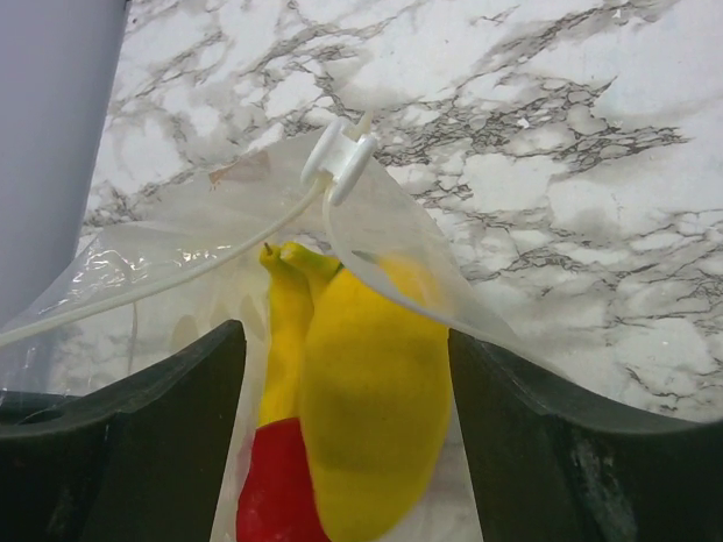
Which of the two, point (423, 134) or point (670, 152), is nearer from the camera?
point (670, 152)

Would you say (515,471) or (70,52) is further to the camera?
(70,52)

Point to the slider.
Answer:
[338, 158]

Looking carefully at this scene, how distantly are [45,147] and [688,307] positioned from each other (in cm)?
62.2

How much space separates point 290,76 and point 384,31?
0.301ft

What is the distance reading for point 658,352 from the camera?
0.783ft

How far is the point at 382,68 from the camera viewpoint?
1.175 feet

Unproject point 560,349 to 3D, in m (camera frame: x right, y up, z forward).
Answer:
(0.114, -0.045, 0.260)

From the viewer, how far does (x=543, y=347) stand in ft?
0.869

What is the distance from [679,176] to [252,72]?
355 millimetres

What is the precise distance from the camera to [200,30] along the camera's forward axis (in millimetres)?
474

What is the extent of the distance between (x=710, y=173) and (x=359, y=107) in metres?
0.237

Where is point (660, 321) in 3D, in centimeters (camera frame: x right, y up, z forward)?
(16.0, -2.7, 24.1)

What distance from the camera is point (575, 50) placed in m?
0.291

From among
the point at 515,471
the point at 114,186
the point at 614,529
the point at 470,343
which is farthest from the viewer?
the point at 114,186

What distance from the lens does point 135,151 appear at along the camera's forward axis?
18.97 inches

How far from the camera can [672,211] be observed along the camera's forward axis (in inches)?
9.79

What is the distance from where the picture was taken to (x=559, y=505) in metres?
0.066
